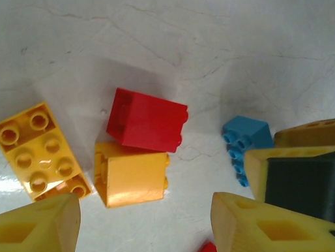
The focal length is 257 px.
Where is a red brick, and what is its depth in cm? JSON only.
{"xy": [147, 119], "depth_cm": 15.1}
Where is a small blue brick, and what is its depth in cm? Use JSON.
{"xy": [245, 141], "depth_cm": 19.5}
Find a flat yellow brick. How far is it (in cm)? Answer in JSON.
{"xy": [38, 151], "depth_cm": 13.9}
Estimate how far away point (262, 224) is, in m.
0.069
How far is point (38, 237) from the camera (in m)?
0.061
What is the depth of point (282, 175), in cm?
14.4
